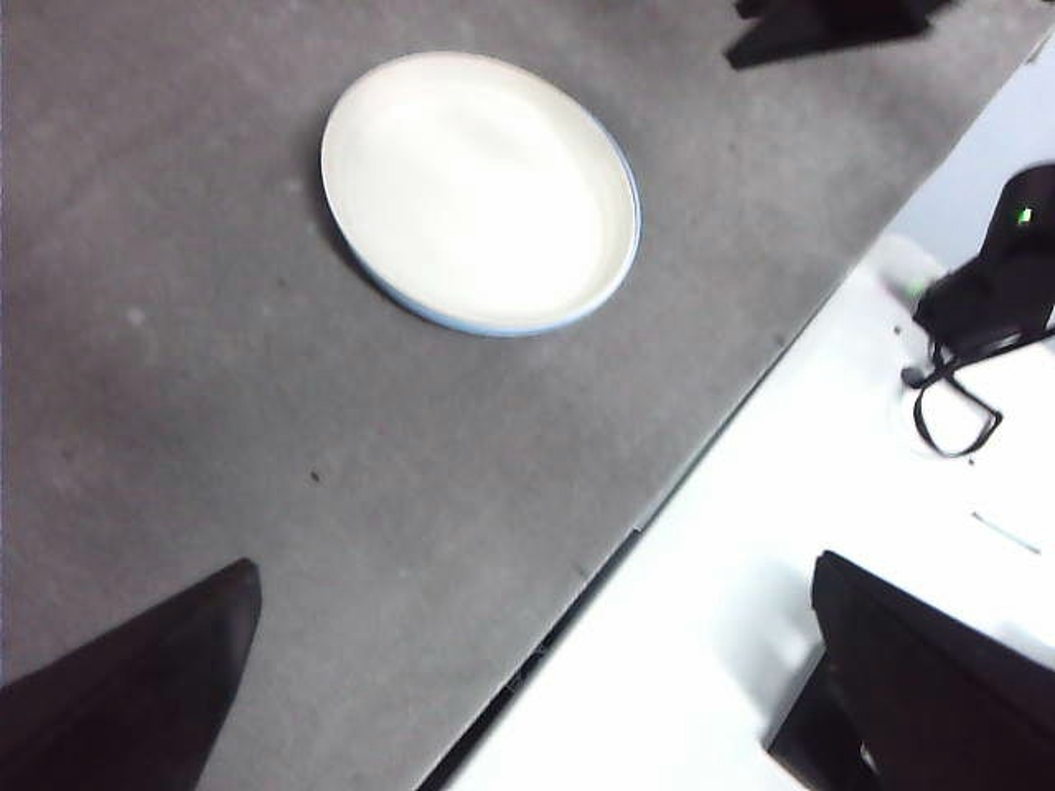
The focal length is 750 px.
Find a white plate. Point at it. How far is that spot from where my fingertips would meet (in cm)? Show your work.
Where the fingertips would meet: at (545, 576), depth ≈ 12.3 cm
White plate: at (482, 193), depth ≈ 49.5 cm
Forward = object depth − fingertip depth = 49.5 − 12.3 = 37.2 cm
Right of the fingertips ≈ -3.9 cm
Down from the fingertips ≈ -16.4 cm
Distance = √(forward² + right² + down²) = √(37.2² + (-3.9)² + (-16.4)²) = 40.8 cm
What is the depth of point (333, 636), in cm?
38.8
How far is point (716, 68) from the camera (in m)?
0.597
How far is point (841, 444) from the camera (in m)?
0.499
